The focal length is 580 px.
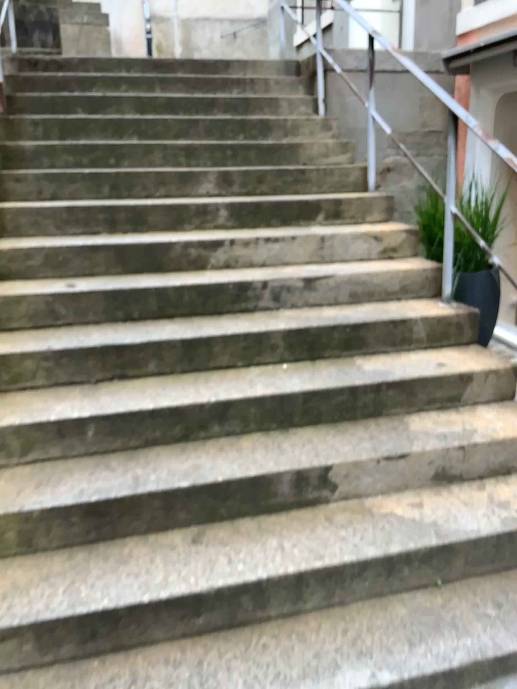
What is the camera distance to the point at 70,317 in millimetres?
2607

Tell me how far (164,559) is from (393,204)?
8.59 feet

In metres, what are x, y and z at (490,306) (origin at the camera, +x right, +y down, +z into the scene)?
(1.45, -0.19, 3.61)

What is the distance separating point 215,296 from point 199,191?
0.95m

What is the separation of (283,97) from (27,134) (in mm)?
1970

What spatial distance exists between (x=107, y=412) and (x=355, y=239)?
1815 millimetres

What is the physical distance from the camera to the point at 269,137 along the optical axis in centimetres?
409

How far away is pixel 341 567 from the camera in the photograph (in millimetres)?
1860

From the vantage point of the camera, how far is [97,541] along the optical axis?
193cm

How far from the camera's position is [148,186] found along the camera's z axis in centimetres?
351

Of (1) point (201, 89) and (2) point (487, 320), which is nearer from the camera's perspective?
(2) point (487, 320)

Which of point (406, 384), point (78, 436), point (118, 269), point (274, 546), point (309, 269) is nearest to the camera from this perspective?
point (274, 546)

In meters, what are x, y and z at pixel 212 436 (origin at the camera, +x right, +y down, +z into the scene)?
(-0.17, 0.39, 2.26)

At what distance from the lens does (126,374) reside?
2412 mm

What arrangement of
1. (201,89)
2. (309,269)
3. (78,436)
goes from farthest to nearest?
(201,89)
(309,269)
(78,436)

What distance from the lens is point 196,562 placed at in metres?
1.84

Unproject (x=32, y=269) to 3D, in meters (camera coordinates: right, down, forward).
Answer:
(-1.09, -0.33, 2.80)

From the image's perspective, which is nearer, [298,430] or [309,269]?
[298,430]

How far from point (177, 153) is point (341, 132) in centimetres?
131

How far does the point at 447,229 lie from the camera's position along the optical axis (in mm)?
3121

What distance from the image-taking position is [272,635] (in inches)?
69.6

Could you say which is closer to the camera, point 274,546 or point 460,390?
point 274,546

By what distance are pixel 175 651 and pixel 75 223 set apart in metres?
2.23
